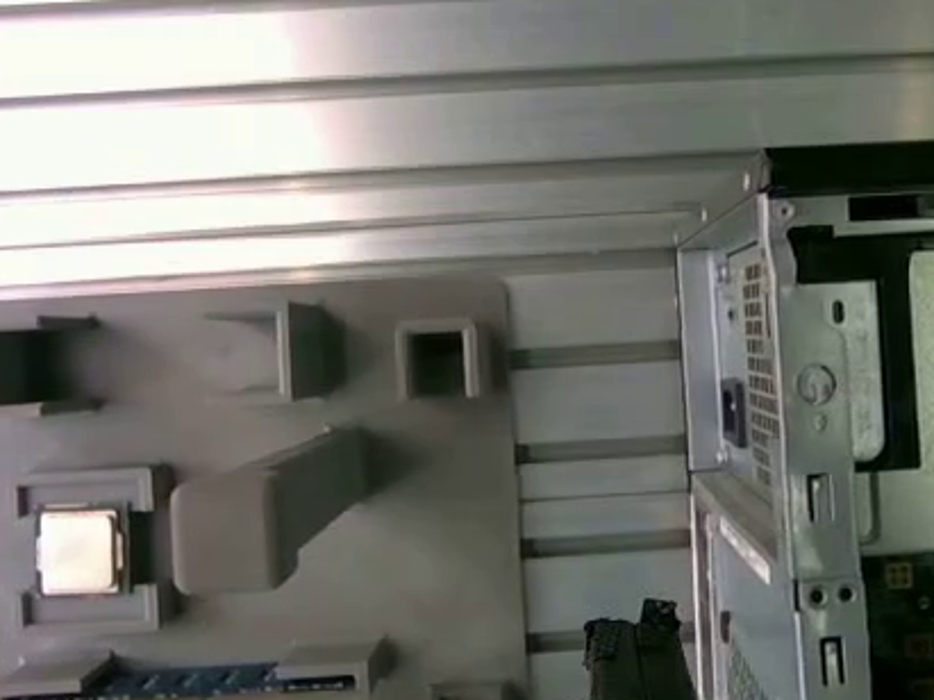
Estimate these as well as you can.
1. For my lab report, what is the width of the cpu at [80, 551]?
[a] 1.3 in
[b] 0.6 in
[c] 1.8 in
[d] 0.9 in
a
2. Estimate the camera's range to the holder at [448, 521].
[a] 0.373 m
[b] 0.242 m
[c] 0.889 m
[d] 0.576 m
a
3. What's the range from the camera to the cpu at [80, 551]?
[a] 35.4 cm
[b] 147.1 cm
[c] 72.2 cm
a
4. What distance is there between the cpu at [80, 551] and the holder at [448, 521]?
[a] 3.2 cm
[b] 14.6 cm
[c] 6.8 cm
b
